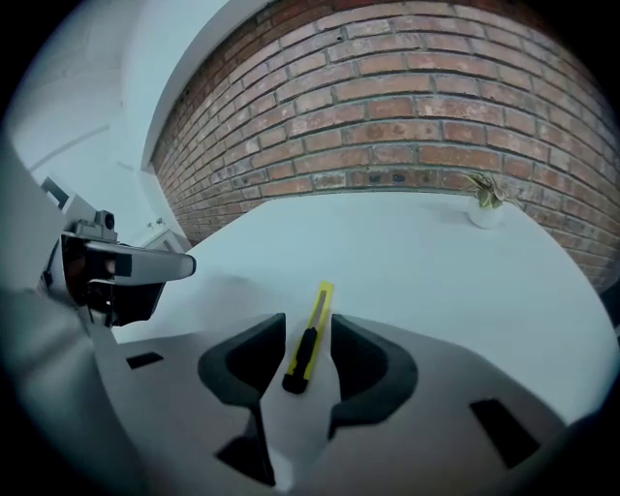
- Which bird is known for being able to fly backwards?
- The hummingbird
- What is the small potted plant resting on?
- The small potted plant is resting on the pale table.
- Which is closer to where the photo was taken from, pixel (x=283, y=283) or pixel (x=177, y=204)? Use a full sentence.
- Of pixel (x=283, y=283) and pixel (x=177, y=204), nearest the camera position is pixel (x=283, y=283).
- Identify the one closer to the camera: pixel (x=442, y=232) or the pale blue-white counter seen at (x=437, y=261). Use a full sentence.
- Of pixel (x=442, y=232) and the pale blue-white counter seen at (x=437, y=261), nearest the camera position is the pale blue-white counter seen at (x=437, y=261).
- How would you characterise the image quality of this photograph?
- The image is rather soft, with strong fisheye distortion and dark corners.
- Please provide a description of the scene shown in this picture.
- A wide-angle view shows a yellow and black utility knife between dark gripper fingers, with a pale table, a small potted plant and a brick wall beyond, and another gripper at the left.
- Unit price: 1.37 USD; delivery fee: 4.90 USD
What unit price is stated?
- 1.37 USD
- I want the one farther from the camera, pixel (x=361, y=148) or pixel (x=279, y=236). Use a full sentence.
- Looking at pixel (x=361, y=148) and pixel (x=279, y=236), the one further back is pixel (x=361, y=148).
